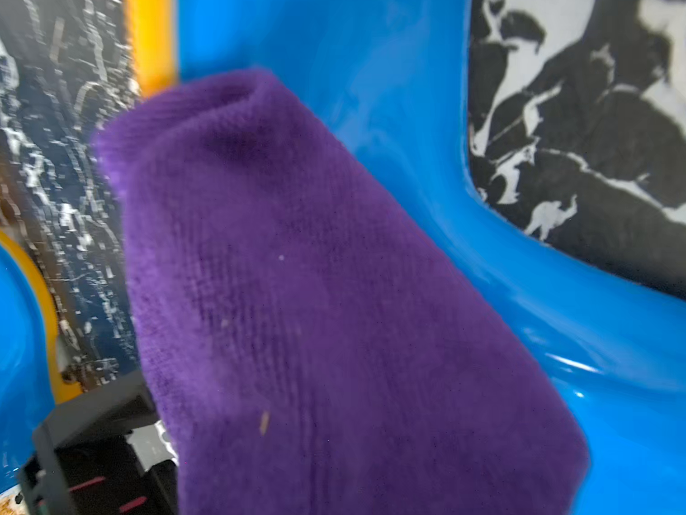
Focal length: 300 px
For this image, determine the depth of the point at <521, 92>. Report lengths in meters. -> 0.114 meters
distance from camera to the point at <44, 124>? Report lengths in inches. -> 8.5 inches
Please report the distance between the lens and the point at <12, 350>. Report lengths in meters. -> 0.249 meters
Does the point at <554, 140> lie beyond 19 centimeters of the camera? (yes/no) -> no
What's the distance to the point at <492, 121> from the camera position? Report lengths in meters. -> 0.118 meters
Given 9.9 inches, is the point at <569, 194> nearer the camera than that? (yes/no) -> yes
